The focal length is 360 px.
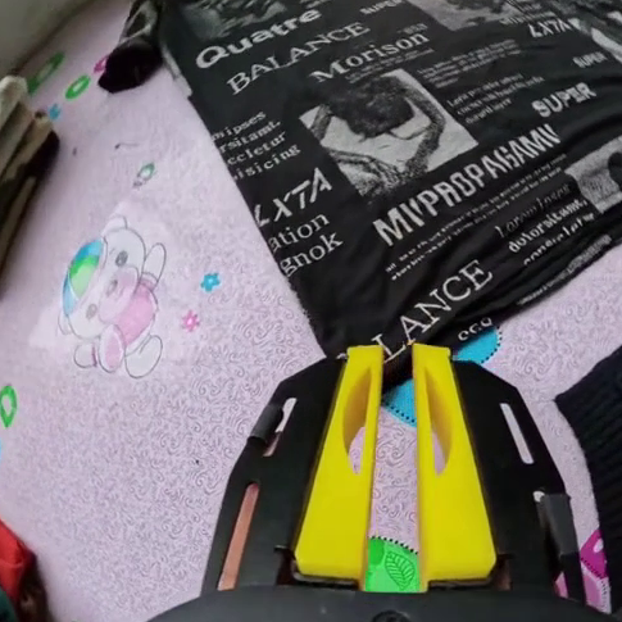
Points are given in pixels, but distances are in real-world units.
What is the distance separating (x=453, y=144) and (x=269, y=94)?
0.570 ft

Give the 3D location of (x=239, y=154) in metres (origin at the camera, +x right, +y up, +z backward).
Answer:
(-0.065, 0.134, -0.300)

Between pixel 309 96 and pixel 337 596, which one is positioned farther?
pixel 309 96

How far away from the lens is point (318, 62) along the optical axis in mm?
310

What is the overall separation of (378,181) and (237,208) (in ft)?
0.370

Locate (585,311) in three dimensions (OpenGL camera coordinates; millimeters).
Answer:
(191, 5, -206)

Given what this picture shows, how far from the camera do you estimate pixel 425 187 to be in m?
0.257

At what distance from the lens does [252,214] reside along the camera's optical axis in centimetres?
28.4

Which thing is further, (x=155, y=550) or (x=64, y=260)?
(x=64, y=260)

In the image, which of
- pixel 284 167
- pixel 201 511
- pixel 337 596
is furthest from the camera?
pixel 284 167

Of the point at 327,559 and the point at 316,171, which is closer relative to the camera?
the point at 327,559

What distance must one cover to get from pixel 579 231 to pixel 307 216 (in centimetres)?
20.7

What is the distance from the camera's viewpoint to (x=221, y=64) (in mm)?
335

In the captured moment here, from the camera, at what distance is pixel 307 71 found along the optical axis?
1.015 ft

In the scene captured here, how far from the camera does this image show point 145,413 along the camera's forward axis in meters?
0.268

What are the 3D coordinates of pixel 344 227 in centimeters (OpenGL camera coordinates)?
(2.3, 6.1, -26.2)

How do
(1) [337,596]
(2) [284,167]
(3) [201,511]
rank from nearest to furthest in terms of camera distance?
(1) [337,596], (3) [201,511], (2) [284,167]

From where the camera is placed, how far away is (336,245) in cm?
25.9

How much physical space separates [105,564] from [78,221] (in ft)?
1.073

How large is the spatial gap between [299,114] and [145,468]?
1.042 ft

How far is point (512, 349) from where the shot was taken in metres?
0.214

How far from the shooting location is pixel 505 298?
222mm
